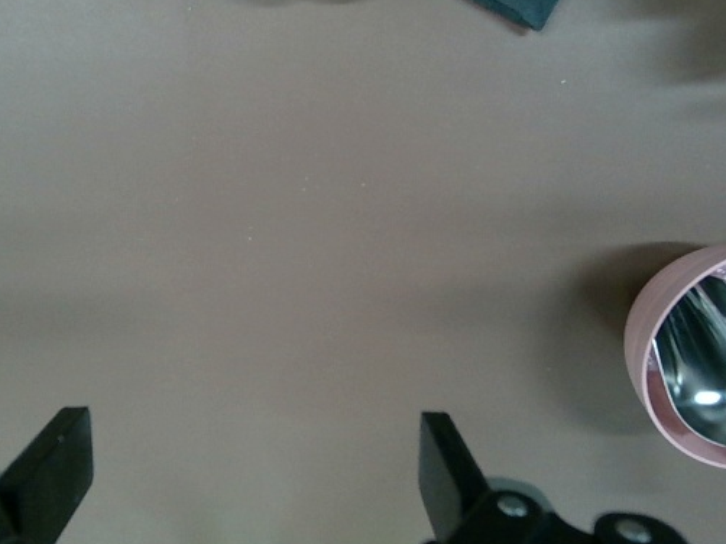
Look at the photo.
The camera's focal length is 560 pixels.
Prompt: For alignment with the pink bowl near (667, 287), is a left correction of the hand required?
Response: no

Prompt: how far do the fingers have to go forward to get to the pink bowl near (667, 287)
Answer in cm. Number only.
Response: 28.4

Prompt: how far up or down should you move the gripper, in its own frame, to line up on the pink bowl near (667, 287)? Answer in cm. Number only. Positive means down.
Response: 2.8

